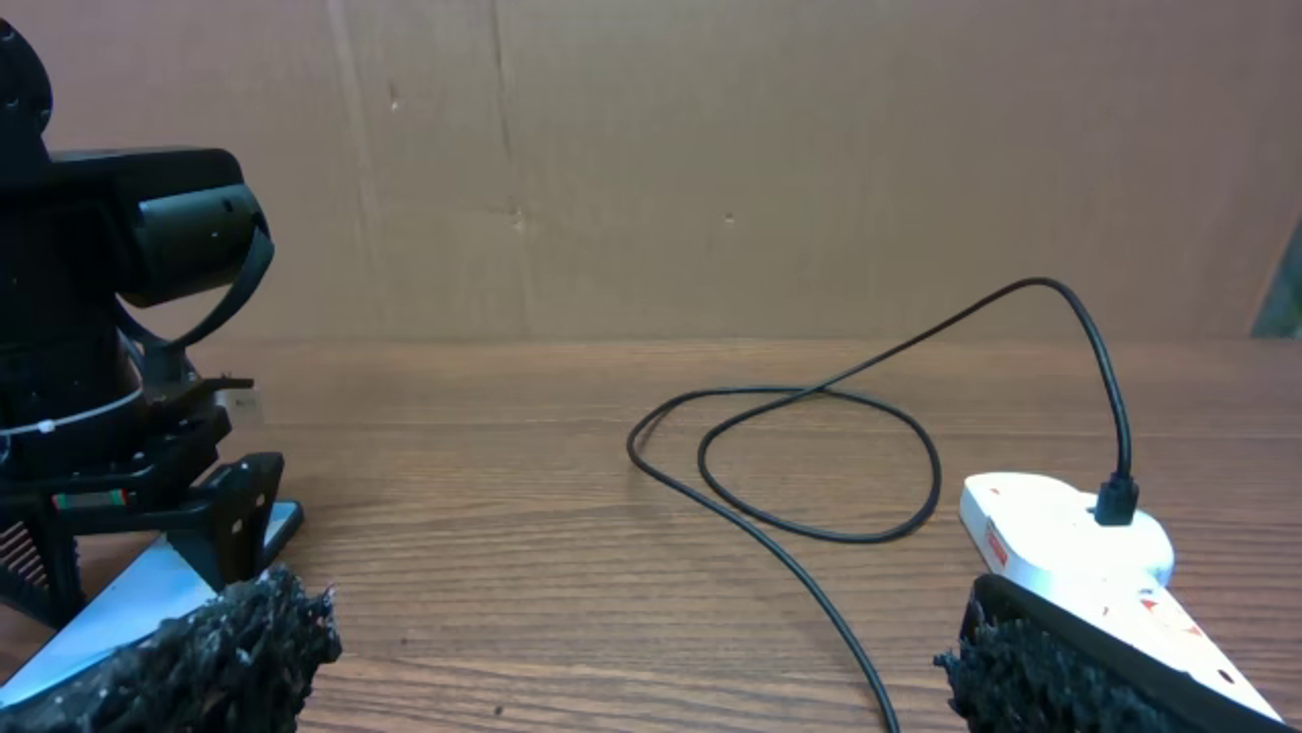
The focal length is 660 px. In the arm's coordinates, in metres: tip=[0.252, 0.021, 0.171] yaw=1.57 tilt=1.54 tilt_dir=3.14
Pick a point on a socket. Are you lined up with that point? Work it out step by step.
Socket: pixel (1058, 534)
Going straight down, the gripper lands: below the image
Gap right in the image ~ 0.177 m
Gap up in the image ~ 0.157 m
Image right, in the arm's axes = (cos(yaw), sin(yaw)) = (cos(1.57), sin(1.57)) = (0.001, 1.000)
Image up, in the arm's axes = (-sin(yaw), cos(yaw)) = (-1.000, 0.001)
Move = gap right * image right + gap up * image up = 0.177 * (0.001, 1.000) + 0.157 * (-1.000, 0.001) = (-0.157, 0.177) m
Target = tip + move = (0.252, 0.021) + (-0.157, 0.177) = (0.095, 0.198) m
Length of the move = sqrt((-0.157)**2 + 0.177**2) = 0.237 m
Lined up (within 0.02 m)? 0.237 >= 0.02, so no
